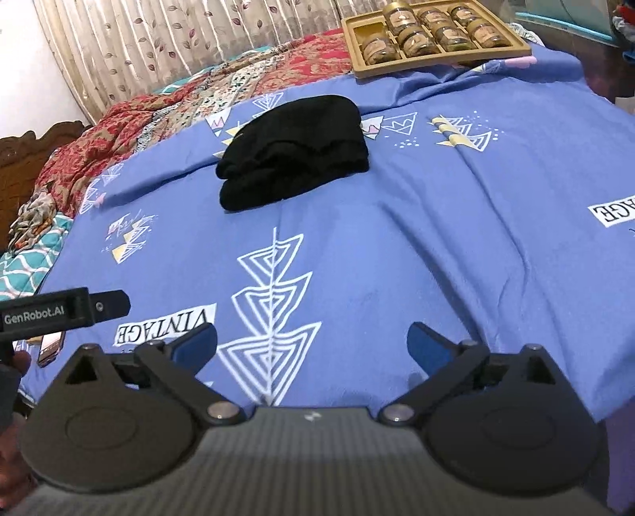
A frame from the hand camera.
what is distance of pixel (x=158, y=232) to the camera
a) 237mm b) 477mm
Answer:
b
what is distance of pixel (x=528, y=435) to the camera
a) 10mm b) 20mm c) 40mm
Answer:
c
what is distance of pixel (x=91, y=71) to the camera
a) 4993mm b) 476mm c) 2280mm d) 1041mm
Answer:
d
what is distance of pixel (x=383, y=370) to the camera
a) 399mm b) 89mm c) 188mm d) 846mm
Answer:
c
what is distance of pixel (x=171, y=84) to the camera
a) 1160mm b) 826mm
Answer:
a
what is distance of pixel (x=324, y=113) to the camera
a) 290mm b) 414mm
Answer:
b
